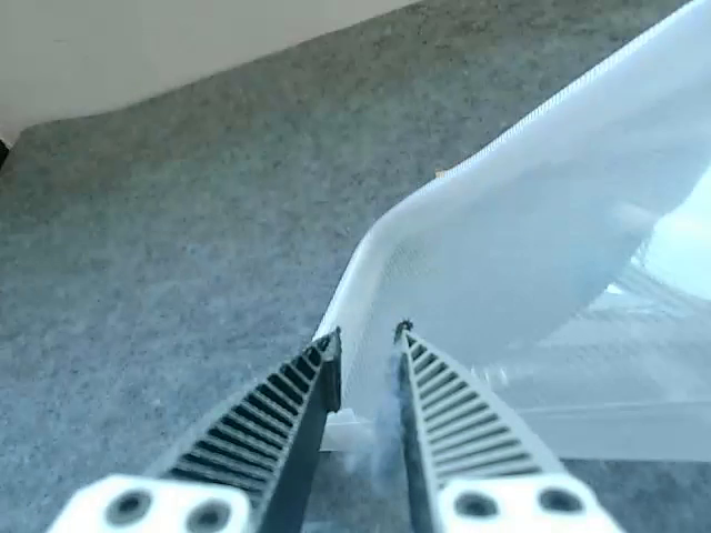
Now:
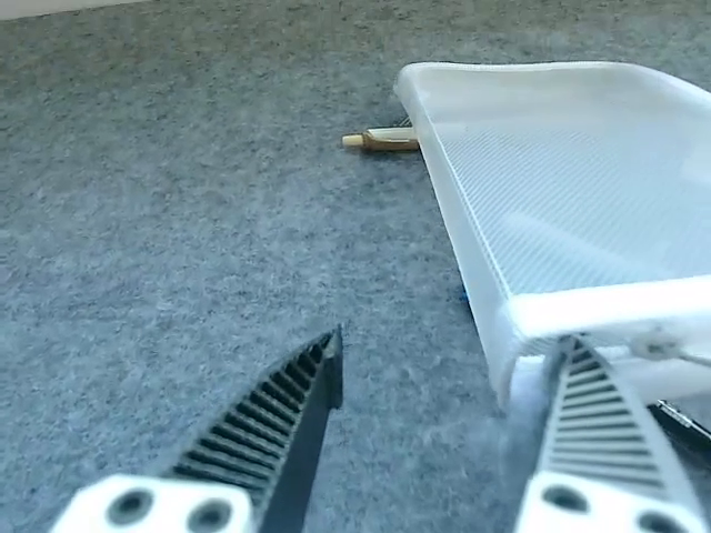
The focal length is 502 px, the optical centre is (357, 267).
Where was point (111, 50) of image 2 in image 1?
[226, 113]
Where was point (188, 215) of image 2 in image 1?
[312, 249]
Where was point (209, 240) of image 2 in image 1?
[334, 268]
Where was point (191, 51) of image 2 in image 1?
[293, 101]
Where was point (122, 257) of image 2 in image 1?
[263, 293]
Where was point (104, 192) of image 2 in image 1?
[240, 238]
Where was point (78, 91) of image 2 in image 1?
[206, 154]
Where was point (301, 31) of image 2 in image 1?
[387, 62]
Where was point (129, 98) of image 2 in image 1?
[247, 153]
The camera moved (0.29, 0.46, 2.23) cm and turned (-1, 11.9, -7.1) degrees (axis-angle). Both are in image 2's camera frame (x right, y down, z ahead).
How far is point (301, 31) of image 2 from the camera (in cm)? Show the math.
Match in image 1: (387, 62)
Lens distortion: small
Without the rotation = (387, 62) rotated by (1, -11.9, 7.1) degrees = (308, 50)
Parallax in y = 50 − 31 = 19 px
Pixels from centre = 50 − 267 = -217 px
Depth = (focal length × move down − pixels from centre × move ahead) ÷ parallax = (502 × 0.46 − (-217) × 2.23) ÷ 19 = (230.92 − (-483.91)) ÷ 19 = 714.83 ÷ 19 = 37.6 cm
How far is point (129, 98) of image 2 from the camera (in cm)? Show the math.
Match in image 1: (247, 153)
Lens distortion: small
Without the rotation = (247, 153) rotated by (1, -11.9, 7.1) degrees = (147, 115)
Parallax in x = 147 − 129 = 18 px
Pixels from centre = 147 − 357 = -210 px
Depth = (focal length × move right − pixels from centre × move ahead) ÷ parallax = (502 × 0.29 − (-210) × 2.23) ÷ 18 = (145.58 − (-468.3)) ÷ 18 = 613.88 ÷ 18 = 34.1 cm
